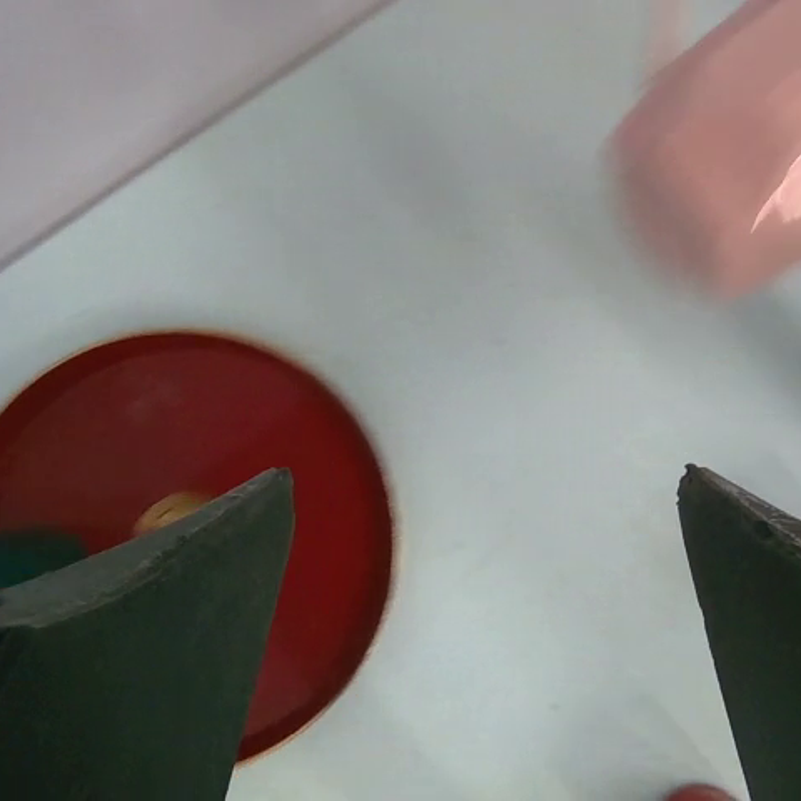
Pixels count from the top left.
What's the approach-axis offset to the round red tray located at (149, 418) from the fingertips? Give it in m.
0.212 m
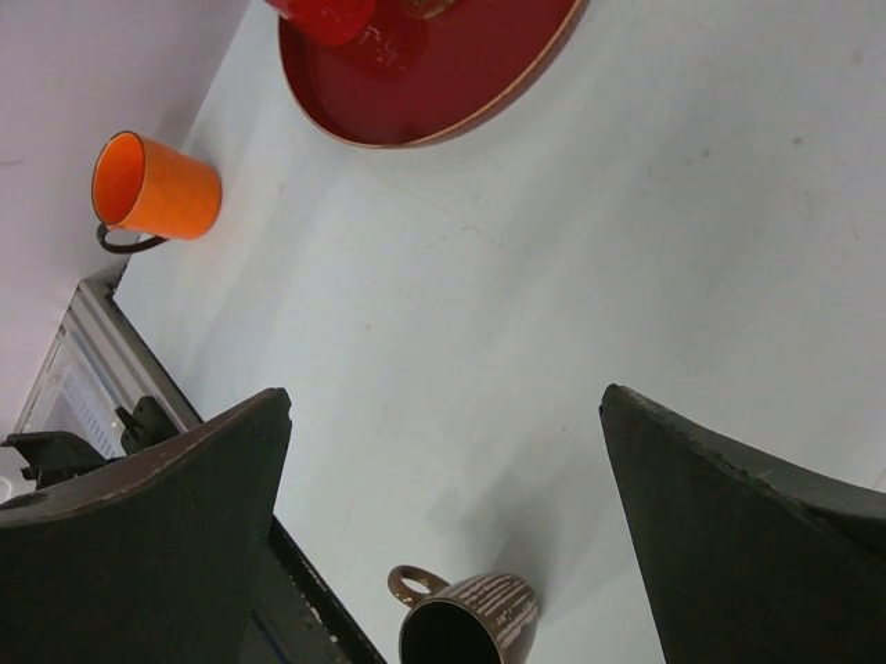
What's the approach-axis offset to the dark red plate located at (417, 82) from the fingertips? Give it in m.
0.350 m
